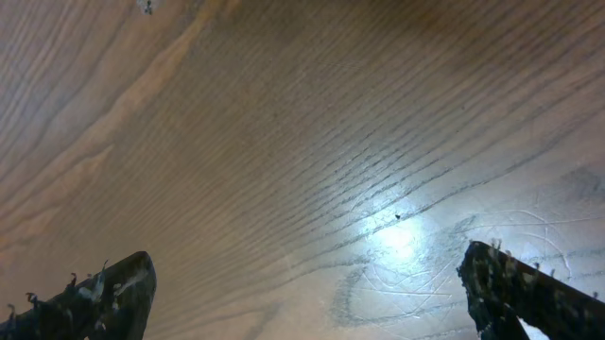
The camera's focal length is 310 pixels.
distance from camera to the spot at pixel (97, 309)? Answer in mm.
71mm
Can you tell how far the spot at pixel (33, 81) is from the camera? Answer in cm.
24.9cm
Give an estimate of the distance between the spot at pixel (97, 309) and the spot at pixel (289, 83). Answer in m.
0.148m
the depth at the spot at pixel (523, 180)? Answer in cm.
16.4cm
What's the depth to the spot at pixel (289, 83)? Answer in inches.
7.3in
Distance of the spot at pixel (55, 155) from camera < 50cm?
yes
